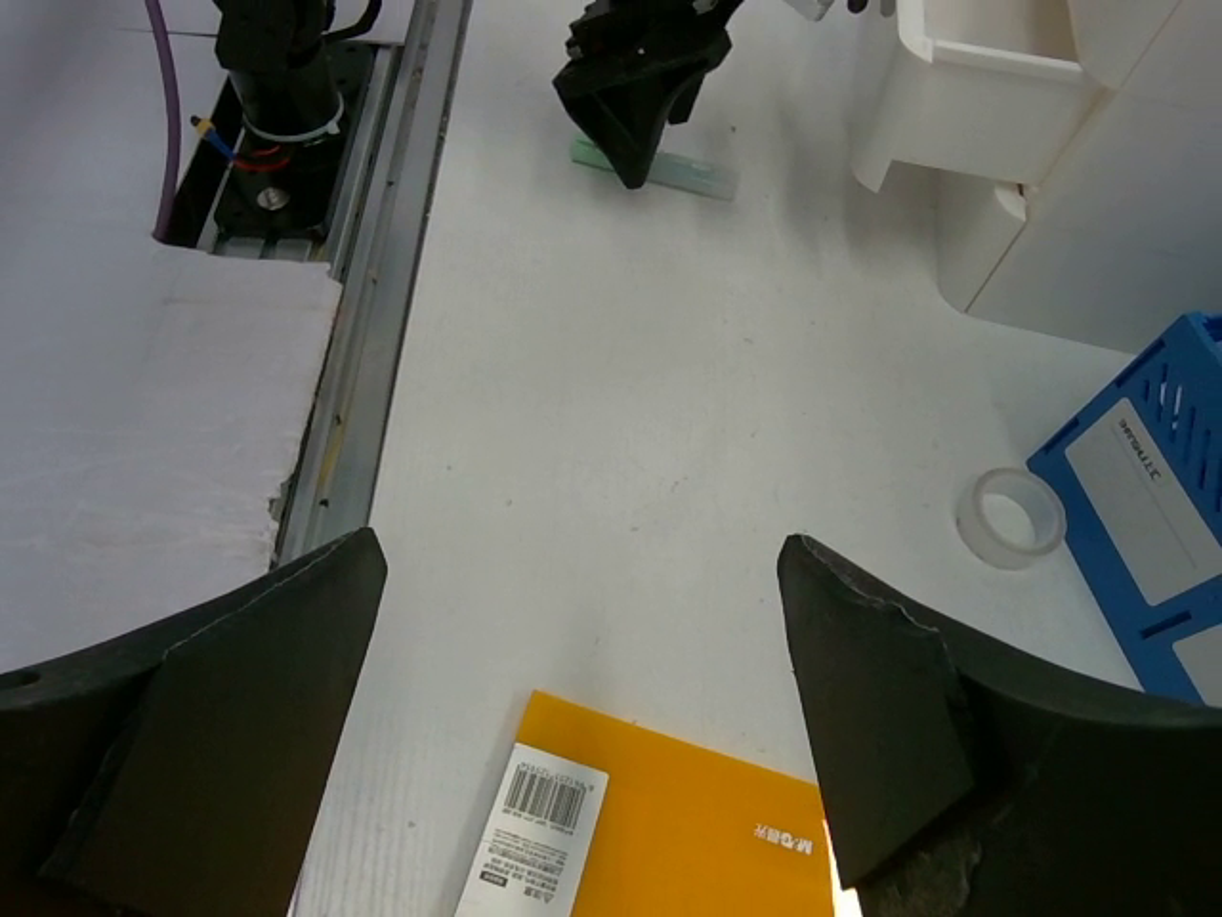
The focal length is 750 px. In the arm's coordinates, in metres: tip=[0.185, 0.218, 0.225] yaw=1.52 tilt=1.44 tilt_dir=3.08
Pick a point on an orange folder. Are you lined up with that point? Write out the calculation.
Orange folder: at (711, 835)
Going straight down, the gripper lands at: (553, 752)
Gap right in the image ≈ 0.068 m
Gap up in the image ≈ -0.030 m
Image right, in the arm's axes = (cos(yaw), sin(yaw)) = (cos(1.52), sin(1.52)) = (0.051, 0.999)
Image up, in the arm's axes = (-sin(yaw), cos(yaw)) = (-0.999, 0.051)
Move = gap right × image right + gap up × image up = 0.068 × (0.051, 0.999) + (-0.030) × (-0.999, 0.051) = (0.033, 0.066) m
Target = tip + move = (0.185, 0.218) + (0.033, 0.066) = (0.218, 0.284) m
Length of the move = √(0.033² + 0.066²) = 0.074 m
Lined up (within 0.02 m)? 0.074 ≥ 0.02, so no
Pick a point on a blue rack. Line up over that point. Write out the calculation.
Blue rack: at (1169, 386)
Going straight down, the gripper lands at: (553, 752)
Gap right in the image ≈ 0.257 m
Gap up in the image ≈ 0.138 m
Image right, in the arm's axes = (cos(yaw), sin(yaw)) = (cos(1.52), sin(1.52)) = (0.051, 0.999)
Image up, in the arm's axes = (-sin(yaw), cos(yaw)) = (-0.999, 0.051)
Move = gap right × image right + gap up × image up = 0.257 × (0.051, 0.999) + 0.138 × (-0.999, 0.051) = (-0.125, 0.264) m
Target = tip + move = (0.185, 0.218) + (-0.125, 0.264) = (0.060, 0.482) m
Length of the move = √((-0.125)² + 0.264²) = 0.292 m
Already lined up (within 0.02 m)? 0.292 ≥ 0.02, so no
